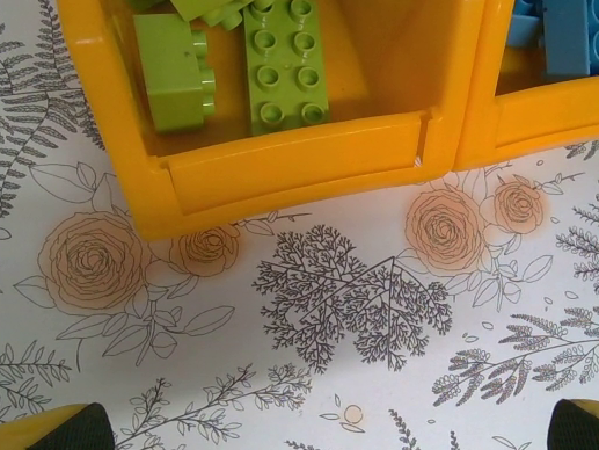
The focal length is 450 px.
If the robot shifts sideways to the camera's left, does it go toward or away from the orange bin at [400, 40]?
away from

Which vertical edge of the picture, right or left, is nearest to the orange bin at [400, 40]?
right

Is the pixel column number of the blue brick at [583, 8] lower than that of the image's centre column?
no

